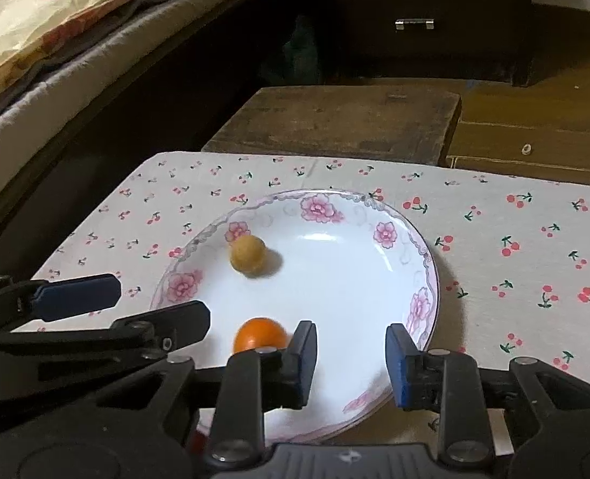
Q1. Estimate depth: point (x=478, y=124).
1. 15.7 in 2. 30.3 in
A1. 2

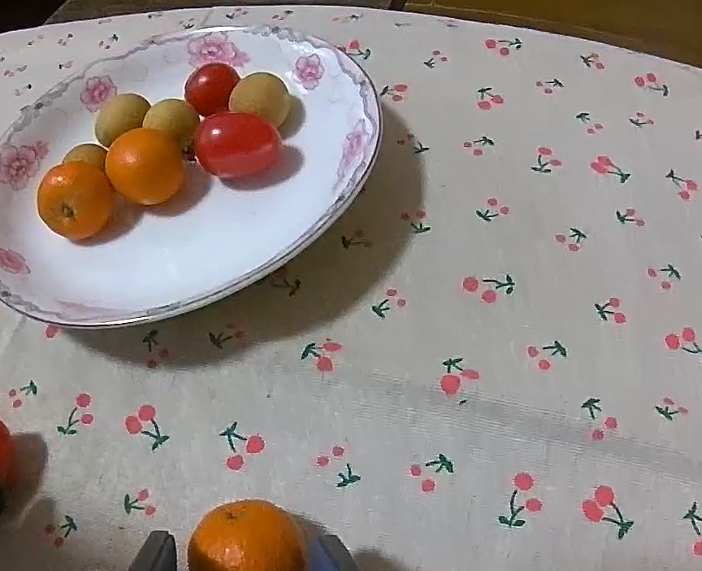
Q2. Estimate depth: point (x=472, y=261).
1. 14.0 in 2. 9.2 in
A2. 2

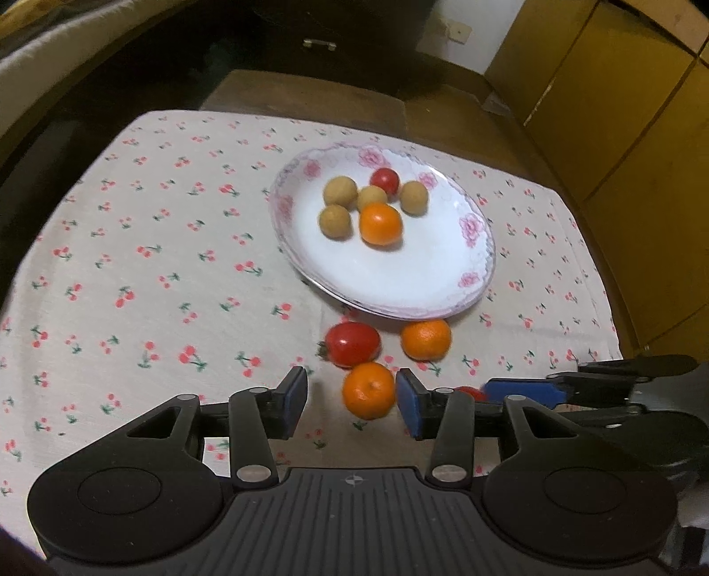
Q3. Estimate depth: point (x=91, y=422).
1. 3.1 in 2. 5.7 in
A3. 2

